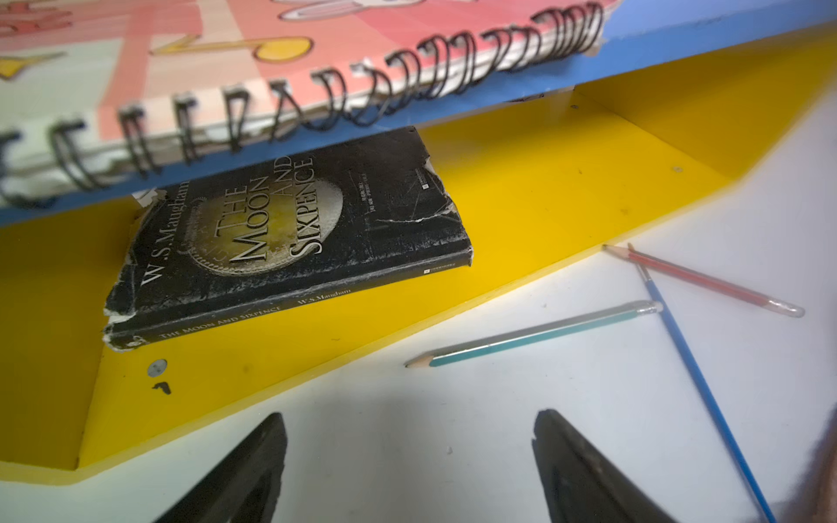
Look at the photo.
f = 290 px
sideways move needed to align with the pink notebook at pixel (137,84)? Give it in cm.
5 centimetres to the left
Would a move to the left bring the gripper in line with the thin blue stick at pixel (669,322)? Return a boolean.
false
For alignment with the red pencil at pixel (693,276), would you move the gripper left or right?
right
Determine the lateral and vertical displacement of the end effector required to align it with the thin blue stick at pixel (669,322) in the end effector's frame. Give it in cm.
17 centimetres to the right, 3 centimetres down
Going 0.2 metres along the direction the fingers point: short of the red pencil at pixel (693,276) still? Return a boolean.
false
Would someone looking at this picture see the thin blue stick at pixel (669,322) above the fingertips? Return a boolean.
true
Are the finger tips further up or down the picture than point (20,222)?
down
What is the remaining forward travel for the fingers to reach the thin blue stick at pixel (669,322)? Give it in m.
0.09 metres
